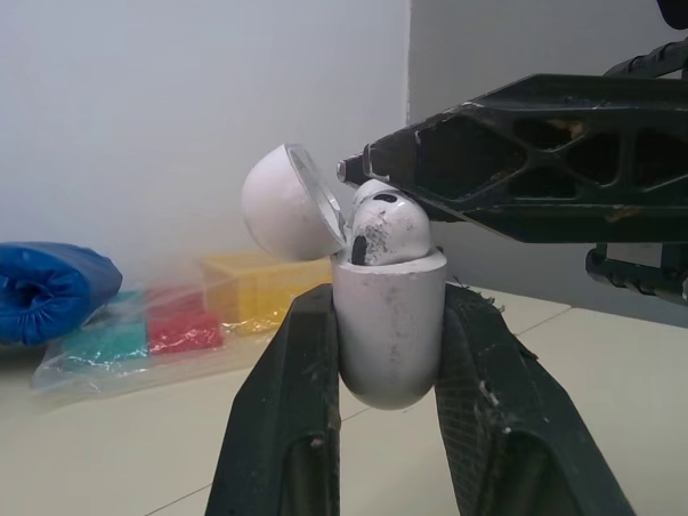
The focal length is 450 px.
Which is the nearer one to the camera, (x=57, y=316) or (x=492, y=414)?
(x=492, y=414)

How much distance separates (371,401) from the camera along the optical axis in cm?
7.8

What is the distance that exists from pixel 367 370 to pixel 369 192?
0.104 feet

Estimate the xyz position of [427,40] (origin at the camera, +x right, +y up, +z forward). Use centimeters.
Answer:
(15.7, 40.8, 82.2)

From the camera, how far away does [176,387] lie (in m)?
0.345

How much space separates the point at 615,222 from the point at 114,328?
18.01 inches

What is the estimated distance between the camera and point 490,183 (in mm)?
74

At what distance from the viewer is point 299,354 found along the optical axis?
6.8 cm

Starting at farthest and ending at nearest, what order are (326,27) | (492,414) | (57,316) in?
(326,27) > (57,316) > (492,414)

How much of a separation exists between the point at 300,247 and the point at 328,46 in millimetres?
828

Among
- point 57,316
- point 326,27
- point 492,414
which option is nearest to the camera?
point 492,414

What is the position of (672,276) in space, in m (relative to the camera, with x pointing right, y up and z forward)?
(0.078, -0.004, 0.102)

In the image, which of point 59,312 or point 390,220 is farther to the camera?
point 59,312

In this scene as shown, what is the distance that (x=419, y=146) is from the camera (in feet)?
0.248

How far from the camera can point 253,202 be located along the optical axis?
0.073 metres

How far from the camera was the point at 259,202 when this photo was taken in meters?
0.073

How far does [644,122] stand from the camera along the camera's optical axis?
0.067 meters

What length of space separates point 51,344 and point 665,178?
18.91 inches

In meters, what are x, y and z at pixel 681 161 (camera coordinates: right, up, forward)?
(0.054, 0.015, 0.068)

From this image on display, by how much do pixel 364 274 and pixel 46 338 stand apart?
0.469 meters

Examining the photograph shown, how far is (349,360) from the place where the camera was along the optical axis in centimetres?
7.7

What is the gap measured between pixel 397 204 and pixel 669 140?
0.044 m

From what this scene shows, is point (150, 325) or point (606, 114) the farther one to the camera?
point (150, 325)
